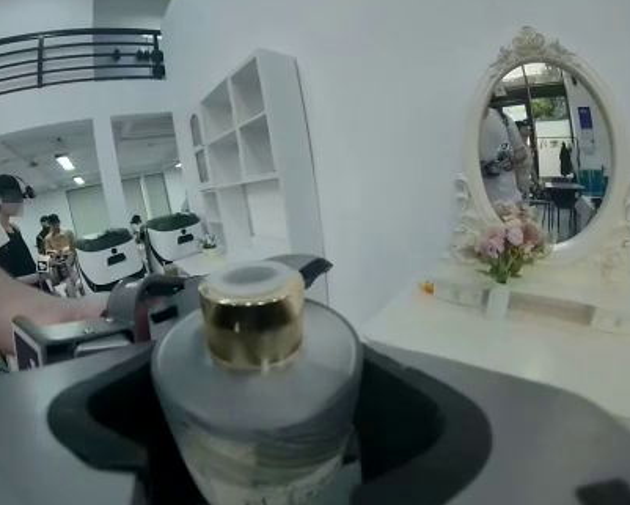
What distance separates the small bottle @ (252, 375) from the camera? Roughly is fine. 6 centimeters.
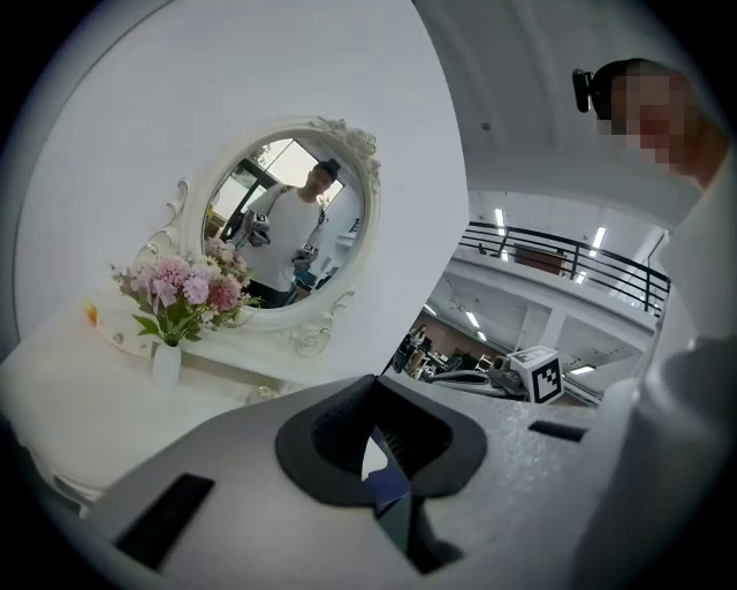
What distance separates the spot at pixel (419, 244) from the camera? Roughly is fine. 77 centimeters.
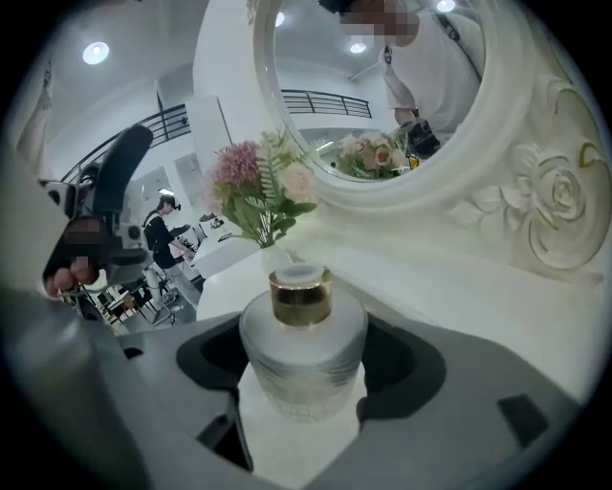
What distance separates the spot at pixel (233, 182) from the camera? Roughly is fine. 16 centimeters.
